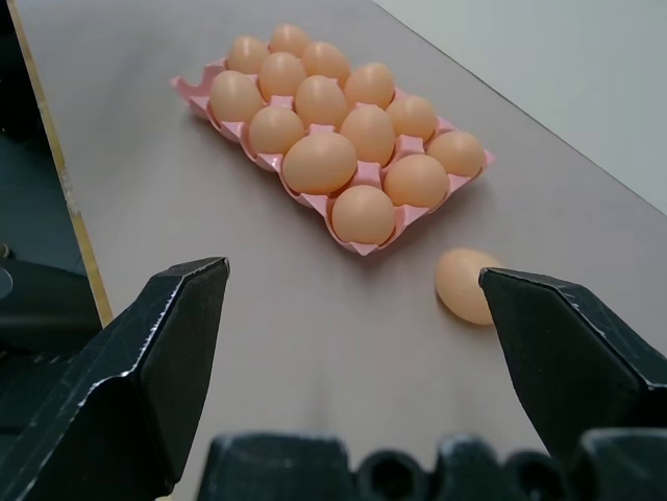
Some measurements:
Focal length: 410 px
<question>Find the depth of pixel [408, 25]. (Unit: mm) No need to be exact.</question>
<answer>~480 mm.</answer>
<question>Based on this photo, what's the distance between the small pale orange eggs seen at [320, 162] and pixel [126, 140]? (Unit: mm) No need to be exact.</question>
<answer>~179 mm.</answer>
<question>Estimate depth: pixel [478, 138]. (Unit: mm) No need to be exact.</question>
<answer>~349 mm.</answer>
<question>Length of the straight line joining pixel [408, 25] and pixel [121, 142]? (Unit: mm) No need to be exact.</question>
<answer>~349 mm.</answer>
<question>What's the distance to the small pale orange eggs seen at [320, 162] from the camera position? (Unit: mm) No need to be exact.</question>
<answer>~253 mm.</answer>
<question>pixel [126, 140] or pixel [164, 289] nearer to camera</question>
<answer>Pixel [164, 289].</answer>
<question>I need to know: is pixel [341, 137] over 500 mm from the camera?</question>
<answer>No.</answer>
